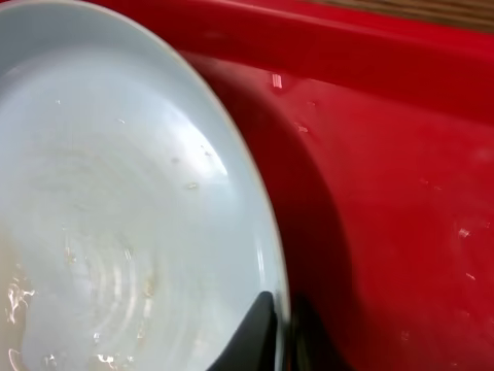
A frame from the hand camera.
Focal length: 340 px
- axial distance tip to the turquoise plate at column 111, row 206 (inches): 1.4
- wrist frame vert delta from the tool axis to the turquoise plate at column 111, row 206 (inches): up by 0.5
- L/R offset from the gripper to the turquoise plate at column 111, row 206 (inches): left by 2.5
